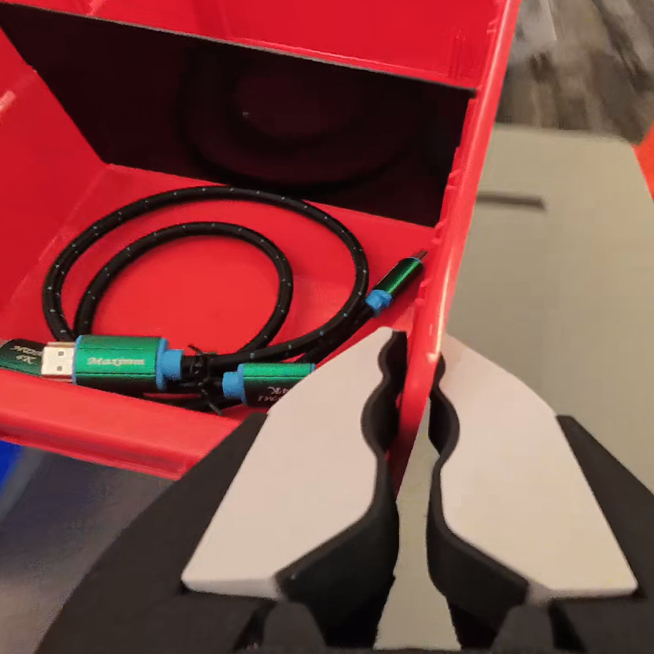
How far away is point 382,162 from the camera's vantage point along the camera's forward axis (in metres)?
0.216

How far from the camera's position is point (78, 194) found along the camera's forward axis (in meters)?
0.270

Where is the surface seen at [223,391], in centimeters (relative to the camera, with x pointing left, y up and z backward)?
(3.6, -2.5, -17.6)

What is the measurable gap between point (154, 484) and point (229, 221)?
0.614ft

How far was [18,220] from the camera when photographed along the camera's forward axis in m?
0.243

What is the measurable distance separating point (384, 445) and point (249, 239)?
0.511 ft

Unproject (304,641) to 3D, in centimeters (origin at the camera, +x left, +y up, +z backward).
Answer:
(0.3, -3.9, -5.4)

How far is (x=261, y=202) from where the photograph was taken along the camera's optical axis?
0.253 m

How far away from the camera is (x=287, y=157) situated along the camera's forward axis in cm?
23.3

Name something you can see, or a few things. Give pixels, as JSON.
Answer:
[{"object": "black hdmi cable", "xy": [199, 242]}]

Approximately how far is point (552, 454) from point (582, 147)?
633mm

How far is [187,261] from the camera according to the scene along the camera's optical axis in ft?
0.810

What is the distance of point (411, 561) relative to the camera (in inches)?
10.64

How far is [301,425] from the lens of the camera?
0.300 feet
